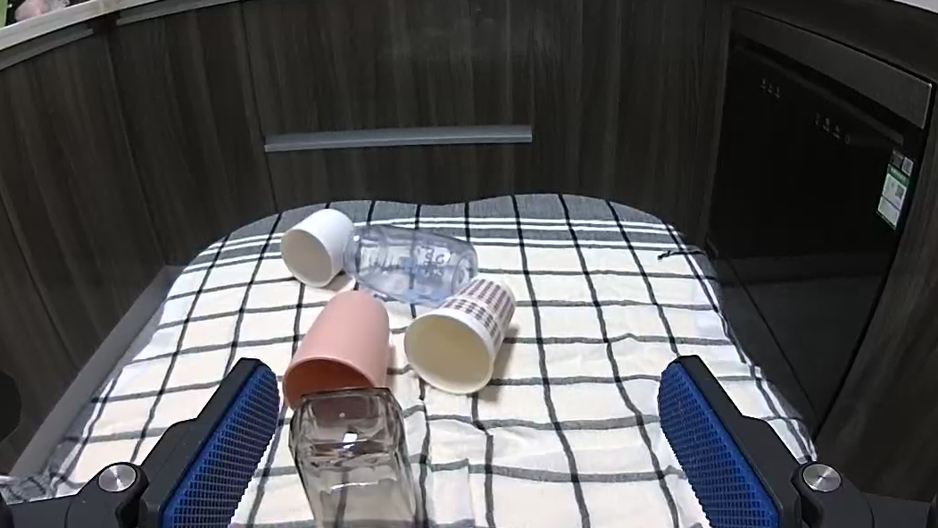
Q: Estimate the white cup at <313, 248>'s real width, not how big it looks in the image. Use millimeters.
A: approx. 85 mm
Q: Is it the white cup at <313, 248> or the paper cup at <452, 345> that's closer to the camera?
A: the paper cup
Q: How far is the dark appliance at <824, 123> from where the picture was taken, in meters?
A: approx. 0.651 m
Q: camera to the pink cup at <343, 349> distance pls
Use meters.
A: approx. 0.370 m
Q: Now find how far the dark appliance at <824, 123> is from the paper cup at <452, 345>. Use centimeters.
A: approx. 61.1 cm
